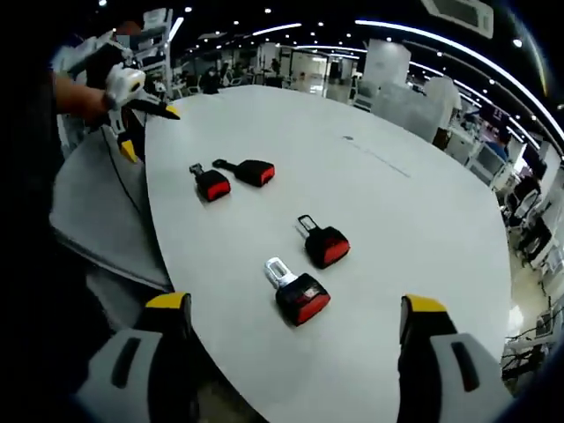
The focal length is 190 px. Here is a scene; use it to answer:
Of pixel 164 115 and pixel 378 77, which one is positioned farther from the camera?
pixel 378 77

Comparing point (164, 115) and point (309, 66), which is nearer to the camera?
point (164, 115)

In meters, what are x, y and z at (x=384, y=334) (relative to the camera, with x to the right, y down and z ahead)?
(0.120, 0.147, 0.173)

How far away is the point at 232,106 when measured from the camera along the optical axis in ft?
2.715

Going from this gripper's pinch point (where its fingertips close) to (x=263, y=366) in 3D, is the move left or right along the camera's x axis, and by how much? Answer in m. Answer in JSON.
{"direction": "left", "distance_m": 0.030}

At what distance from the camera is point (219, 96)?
1089mm

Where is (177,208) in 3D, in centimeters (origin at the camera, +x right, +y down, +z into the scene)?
(-19.9, -1.3, 29.6)

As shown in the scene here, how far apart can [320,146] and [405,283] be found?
1.348 ft

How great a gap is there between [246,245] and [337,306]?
147 millimetres

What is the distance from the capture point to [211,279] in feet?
0.704

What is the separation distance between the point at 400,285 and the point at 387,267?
36 mm

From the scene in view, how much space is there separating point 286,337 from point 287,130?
0.572 m

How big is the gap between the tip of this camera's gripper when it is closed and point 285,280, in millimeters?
92

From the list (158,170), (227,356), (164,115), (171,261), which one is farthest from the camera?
(158,170)

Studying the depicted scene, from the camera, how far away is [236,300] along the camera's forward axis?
20.0 centimetres

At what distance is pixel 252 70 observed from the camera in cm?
415.2

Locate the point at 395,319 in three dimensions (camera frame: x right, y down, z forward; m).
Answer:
(0.140, 0.135, 0.186)

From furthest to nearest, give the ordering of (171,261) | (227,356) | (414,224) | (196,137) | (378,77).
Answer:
(378,77) → (196,137) → (414,224) → (171,261) → (227,356)

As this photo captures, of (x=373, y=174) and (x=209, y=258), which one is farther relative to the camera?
(x=373, y=174)

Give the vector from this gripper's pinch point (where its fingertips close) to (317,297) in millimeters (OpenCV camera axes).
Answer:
(27, 24, 56)

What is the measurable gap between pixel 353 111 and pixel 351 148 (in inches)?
23.52

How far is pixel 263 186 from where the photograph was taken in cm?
35.0

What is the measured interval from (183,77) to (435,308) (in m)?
5.584

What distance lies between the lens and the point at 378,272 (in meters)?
0.235

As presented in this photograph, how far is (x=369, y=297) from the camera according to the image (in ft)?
0.690

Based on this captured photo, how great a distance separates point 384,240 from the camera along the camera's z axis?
0.912 feet

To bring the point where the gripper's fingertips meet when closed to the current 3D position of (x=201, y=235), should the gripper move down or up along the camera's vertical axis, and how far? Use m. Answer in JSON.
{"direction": "up", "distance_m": 0.032}
